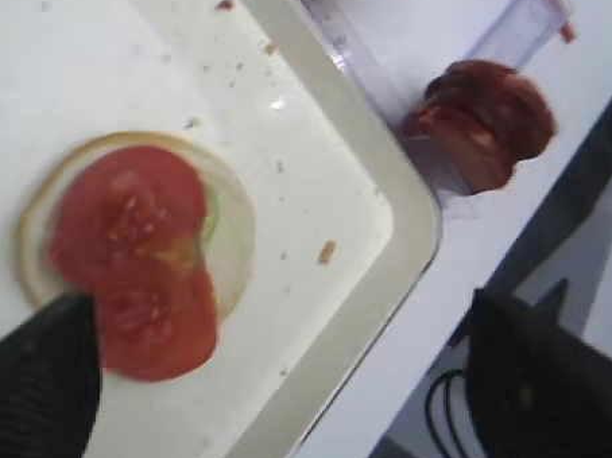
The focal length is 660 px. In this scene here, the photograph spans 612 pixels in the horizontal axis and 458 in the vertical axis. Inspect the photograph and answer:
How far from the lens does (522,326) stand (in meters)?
0.102

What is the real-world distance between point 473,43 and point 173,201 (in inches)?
8.64

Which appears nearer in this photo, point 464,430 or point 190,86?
point 190,86

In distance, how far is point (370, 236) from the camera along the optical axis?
33.8 cm

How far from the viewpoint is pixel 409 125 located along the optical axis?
0.320 m

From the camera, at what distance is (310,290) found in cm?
31.8

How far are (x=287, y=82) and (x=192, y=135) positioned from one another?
0.056 m

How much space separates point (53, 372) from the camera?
0.323 feet

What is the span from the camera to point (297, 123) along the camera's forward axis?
308mm

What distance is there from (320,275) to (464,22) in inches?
6.68

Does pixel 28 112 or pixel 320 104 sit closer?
pixel 28 112

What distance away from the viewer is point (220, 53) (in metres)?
0.283

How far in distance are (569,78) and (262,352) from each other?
0.273 metres

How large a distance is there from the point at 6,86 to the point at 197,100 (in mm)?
76

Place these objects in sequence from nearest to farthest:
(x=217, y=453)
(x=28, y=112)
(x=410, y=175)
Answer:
(x=28, y=112) < (x=217, y=453) < (x=410, y=175)

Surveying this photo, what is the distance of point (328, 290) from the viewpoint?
32.5 cm

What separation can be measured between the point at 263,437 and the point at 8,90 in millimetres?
178

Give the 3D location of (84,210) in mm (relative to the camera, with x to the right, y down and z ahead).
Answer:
(-78, -6, 229)

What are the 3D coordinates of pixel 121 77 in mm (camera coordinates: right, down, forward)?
(-74, -61, 259)

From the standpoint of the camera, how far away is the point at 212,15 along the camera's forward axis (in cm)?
28.0

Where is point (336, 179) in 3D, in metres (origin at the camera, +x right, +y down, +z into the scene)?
(0.015, -0.024, 0.324)

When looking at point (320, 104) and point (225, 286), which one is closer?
point (225, 286)

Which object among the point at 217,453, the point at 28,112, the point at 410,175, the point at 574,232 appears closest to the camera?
the point at 28,112
